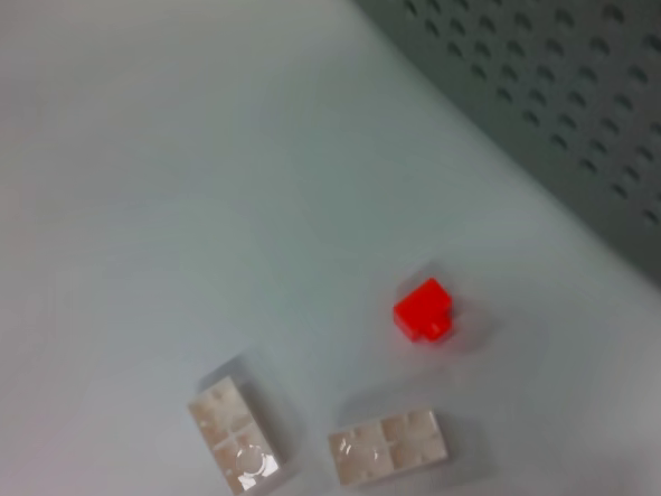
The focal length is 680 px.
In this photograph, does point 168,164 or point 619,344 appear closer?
point 619,344

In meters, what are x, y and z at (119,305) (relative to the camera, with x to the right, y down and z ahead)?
(-0.071, 0.019, 0.229)

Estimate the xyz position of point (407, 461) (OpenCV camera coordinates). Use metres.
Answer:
(0.023, 0.063, 0.199)

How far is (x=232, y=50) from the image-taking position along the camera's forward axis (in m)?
0.260

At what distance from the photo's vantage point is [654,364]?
0.207m

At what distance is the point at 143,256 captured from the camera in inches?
9.23

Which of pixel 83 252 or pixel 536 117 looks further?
pixel 83 252

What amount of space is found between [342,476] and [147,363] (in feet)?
0.241

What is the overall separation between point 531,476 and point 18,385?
0.539 feet

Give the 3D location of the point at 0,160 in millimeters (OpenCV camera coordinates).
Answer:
(-122, -32, 253)

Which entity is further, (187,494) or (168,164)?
(168,164)

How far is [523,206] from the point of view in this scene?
8.94 inches

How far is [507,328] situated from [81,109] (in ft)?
0.571

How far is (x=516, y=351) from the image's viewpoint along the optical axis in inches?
8.35

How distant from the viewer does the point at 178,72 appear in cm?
25.9

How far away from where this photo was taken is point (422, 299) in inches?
8.15

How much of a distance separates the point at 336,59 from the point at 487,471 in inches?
6.01

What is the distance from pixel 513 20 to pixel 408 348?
0.102 meters

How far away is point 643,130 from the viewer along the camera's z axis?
15.1 cm

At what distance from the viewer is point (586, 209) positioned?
205 mm
